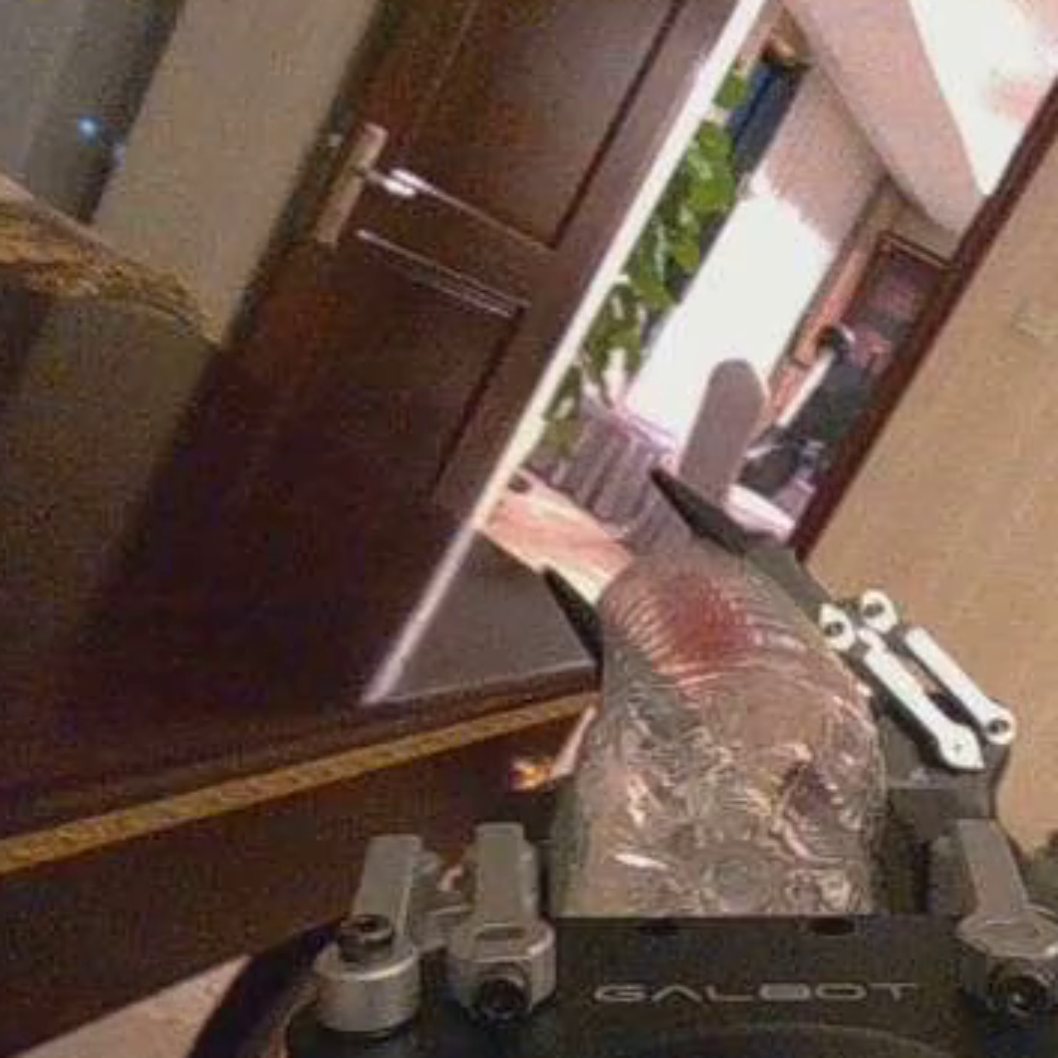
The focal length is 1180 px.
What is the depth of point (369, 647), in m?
0.571
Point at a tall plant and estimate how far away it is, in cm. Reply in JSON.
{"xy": [700, 192], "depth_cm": 373.1}
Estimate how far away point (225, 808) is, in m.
0.446
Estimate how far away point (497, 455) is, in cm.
300.8
